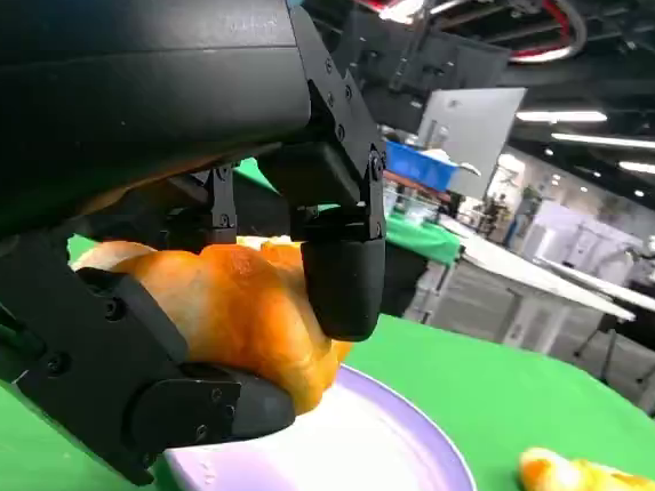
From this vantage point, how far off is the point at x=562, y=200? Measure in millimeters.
approx. 5910 millimeters
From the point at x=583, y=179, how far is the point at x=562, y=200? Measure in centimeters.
approx. 34.9 centimeters
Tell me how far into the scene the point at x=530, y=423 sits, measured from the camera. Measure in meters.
approx. 0.445 meters
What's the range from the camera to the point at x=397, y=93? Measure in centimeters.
approx. 246.6 centimeters
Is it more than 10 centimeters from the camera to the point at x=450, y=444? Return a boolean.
true
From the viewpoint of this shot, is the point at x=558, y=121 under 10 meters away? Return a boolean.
true
